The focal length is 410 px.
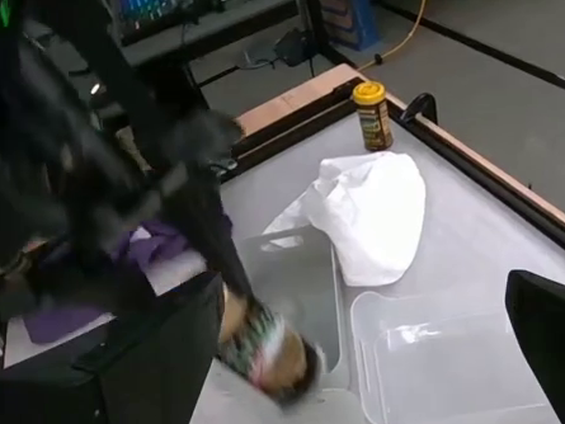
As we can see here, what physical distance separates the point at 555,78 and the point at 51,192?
242.7cm

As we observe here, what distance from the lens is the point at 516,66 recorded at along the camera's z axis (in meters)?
2.135

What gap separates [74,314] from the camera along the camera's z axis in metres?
0.639

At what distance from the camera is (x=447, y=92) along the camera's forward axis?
217.1 cm

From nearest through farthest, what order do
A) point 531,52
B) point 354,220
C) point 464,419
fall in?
point 464,419 → point 354,220 → point 531,52

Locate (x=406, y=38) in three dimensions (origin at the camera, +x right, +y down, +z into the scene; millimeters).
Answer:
(832, -1155, 2677)

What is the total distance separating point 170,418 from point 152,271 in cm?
62.3

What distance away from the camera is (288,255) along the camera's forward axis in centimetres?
56.1

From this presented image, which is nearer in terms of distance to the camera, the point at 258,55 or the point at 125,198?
the point at 125,198

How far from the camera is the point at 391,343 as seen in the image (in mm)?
464

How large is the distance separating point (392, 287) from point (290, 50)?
264.8 centimetres

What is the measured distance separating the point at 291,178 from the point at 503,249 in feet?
1.191

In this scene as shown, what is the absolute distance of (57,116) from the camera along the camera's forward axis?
0.225m

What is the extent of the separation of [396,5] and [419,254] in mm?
3102

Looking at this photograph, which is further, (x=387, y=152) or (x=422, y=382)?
(x=387, y=152)

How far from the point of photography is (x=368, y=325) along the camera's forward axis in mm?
488

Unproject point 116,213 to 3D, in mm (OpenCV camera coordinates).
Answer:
(-92, 1, 242)

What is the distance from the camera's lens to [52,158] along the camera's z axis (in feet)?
0.699

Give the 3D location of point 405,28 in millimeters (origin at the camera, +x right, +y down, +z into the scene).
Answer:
(855, -1269, 2778)

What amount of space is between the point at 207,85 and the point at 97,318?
2.590 m

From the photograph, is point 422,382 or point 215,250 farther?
point 422,382

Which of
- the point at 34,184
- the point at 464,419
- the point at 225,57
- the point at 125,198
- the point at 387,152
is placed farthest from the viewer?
the point at 225,57

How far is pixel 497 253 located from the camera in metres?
0.495
